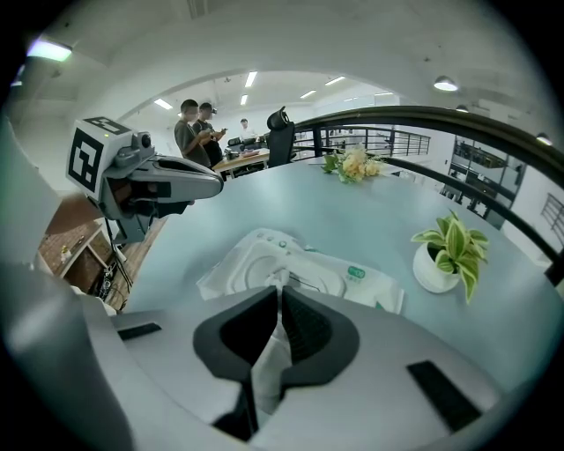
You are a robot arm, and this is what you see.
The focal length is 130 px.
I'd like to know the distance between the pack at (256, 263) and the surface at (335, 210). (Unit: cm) In the real scene, the pack at (256, 263) and the surface at (335, 210) are separated by 19.4 centimetres, point to point.
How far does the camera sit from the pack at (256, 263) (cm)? The distance between the lens and the pack at (256, 263) is 12.6 centimetres.
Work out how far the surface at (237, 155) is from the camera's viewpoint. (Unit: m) From where the picture was taken, the surface at (237, 155) is about 1.764 metres away.
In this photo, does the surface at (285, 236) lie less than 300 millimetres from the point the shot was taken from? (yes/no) yes
